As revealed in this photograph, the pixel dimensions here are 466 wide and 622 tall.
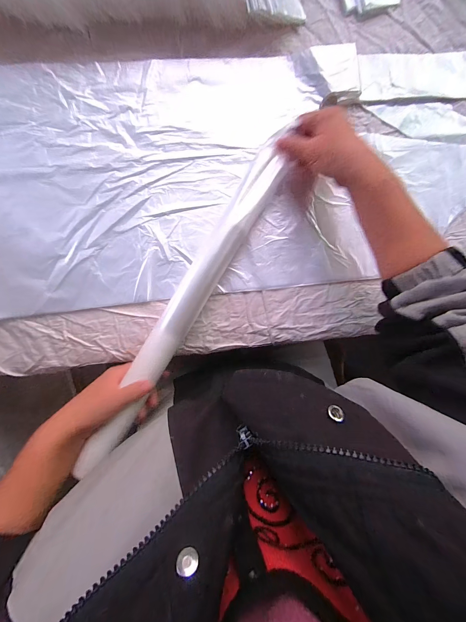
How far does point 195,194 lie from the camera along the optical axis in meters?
0.34

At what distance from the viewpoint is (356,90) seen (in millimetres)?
348

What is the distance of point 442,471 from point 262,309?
0.24 m

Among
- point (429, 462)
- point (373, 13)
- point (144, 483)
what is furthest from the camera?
point (373, 13)

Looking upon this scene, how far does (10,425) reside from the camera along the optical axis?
21.63 inches

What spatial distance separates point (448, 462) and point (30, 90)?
0.56 metres

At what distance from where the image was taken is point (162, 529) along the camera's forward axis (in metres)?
0.14

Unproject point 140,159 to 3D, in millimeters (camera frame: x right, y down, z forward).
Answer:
(-120, -198, 335)

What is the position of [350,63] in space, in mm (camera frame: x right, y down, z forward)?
(156, -329, 341)

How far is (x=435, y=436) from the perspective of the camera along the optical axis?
178mm

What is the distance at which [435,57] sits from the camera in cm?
36.1

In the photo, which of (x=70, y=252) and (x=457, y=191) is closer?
(x=70, y=252)

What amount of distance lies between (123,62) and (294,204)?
286 mm

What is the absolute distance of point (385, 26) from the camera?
361 millimetres

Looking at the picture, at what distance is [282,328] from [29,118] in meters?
0.42

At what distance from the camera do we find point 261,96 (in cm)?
35.2

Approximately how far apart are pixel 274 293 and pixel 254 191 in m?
0.14

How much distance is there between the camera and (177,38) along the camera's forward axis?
13.33 inches

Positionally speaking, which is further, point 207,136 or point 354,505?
point 207,136

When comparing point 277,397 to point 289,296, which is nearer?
point 277,397

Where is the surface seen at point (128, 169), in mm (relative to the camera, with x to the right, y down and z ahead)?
(-136, -184, 334)

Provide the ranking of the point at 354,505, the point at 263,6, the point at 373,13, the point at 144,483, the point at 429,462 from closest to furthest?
the point at 354,505 < the point at 429,462 < the point at 144,483 < the point at 263,6 < the point at 373,13

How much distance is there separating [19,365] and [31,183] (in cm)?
23.6
